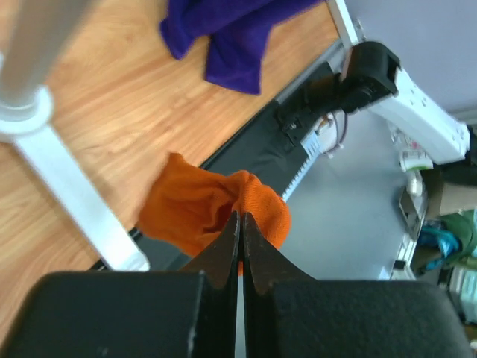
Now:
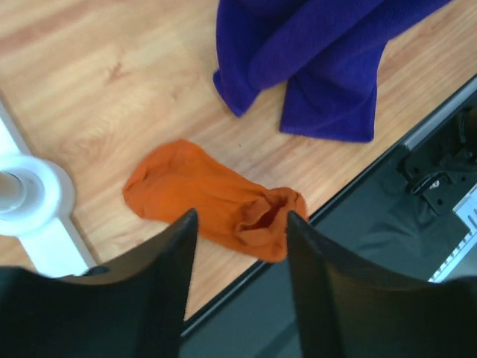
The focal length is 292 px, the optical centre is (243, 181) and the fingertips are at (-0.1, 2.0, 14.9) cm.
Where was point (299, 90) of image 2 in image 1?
[219, 51]
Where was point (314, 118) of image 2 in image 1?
[227, 72]
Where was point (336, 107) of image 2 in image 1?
[240, 66]
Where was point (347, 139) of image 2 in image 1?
[246, 91]
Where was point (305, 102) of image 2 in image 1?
[222, 60]
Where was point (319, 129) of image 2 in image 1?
[230, 82]
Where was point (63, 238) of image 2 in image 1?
[53, 142]
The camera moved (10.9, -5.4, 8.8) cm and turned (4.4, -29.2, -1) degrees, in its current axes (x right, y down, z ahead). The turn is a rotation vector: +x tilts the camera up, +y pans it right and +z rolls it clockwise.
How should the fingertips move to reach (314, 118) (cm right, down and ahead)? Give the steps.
In image 1: (227, 72)
Lens distortion: small
Corrected for the turn = (227, 72) rotated by (-4.4, 29.2, 1) degrees = (386, 88)
Parallax in x = 386 − 314 = 72 px
Pixels from centre = 386 − 243 = 143 px
Depth = (focal length × move right − pixels from centre × move ahead) / parallax = (292 × 10.9 − 143 × 8.8) / 72 = (3182.8 − 1258.4) / 72 = 1924.4 / 72 = 26.7 cm
Right of the camera = (x − centre x) × depth / focal length = (314 − 243) × 26.7 / 292 = 6.5 cm
Down from the camera = (y − centre y) × depth / focal length = (118 − 181) × 26.7 / 292 = -5.8 cm
Offset = (right, down, depth) − fingertips = (6.5, -5.8, 26.7) − (-0.1, 2.0, 14.9) = (6.6, -7.8, 11.8) cm
Between the fingers? no
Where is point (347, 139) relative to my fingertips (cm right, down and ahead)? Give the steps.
In image 1: (246, 91)
Lens distortion: small
Corrected for the turn = (246, 91) rotated by (-4.4, 29.2, 1) degrees = (410, 105)
Parallax in x = 410 − 347 = 63 px
Pixels from centre = 410 − 243 = 167 px
Depth = (focal length × move right − pixels from centre × move ahead) / parallax = (292 × 10.9 − 167 × 8.8) / 63 = (3182.8 − 1469.6) / 63 = 1713.2 / 63 = 27.2 cm
Right of the camera = (x − centre x) × depth / focal length = (347 − 243) × 27.2 / 292 = 9.7 cm
Down from the camera = (y − centre y) × depth / focal length = (139 − 181) × 27.2 / 292 = -3.9 cm
Offset = (right, down, depth) − fingertips = (9.7, -3.9, 27.2) − (-0.1, 2.0, 14.9) = (9.8, -5.9, 12.3) cm
Between the fingers? no
